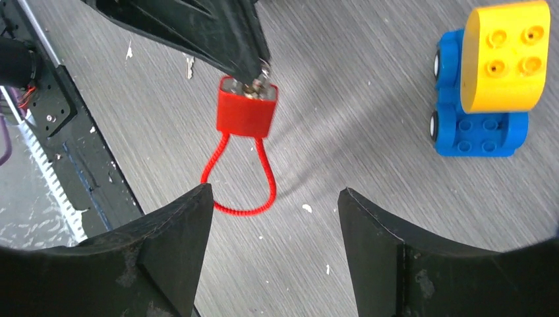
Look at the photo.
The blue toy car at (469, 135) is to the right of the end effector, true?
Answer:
yes
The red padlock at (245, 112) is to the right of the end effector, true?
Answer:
no
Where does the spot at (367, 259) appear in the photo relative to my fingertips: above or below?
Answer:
below
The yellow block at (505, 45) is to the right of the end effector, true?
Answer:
yes
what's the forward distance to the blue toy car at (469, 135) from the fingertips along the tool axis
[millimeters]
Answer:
70 mm
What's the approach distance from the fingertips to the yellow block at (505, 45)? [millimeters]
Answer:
67 mm
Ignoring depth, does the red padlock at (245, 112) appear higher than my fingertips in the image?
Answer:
yes
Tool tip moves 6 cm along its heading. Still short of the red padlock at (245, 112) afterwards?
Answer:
no
